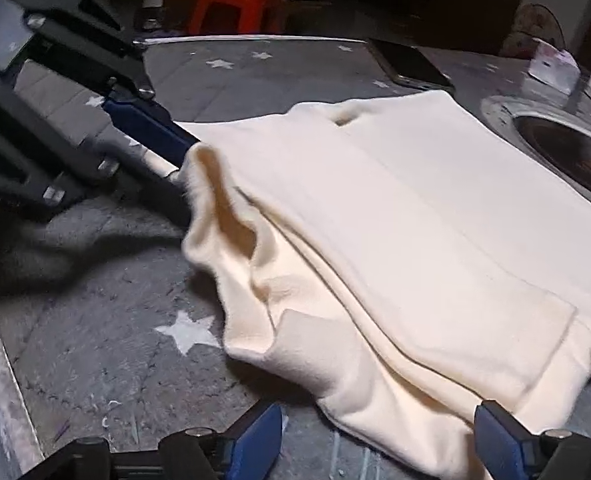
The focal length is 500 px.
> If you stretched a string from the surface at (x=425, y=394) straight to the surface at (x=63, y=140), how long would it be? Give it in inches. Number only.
6.6
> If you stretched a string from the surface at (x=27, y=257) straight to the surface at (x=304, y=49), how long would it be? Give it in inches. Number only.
16.7
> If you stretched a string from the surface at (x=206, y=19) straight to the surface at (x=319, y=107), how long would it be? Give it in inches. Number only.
73.9
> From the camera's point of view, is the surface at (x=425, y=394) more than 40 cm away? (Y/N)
N
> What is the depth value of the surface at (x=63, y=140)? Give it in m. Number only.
0.171
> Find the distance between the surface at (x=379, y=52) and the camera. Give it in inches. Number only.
22.7
